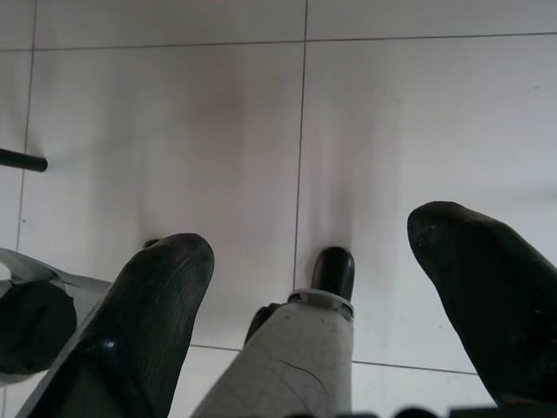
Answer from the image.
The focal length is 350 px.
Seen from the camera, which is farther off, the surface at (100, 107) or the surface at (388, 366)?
the surface at (100, 107)
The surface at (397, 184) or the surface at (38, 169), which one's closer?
The surface at (397, 184), by the look of it.
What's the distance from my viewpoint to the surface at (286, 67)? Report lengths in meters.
That's 0.668m.
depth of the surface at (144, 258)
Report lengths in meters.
Looks like 0.079m.
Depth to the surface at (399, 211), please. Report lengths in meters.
Its depth is about 0.616m.
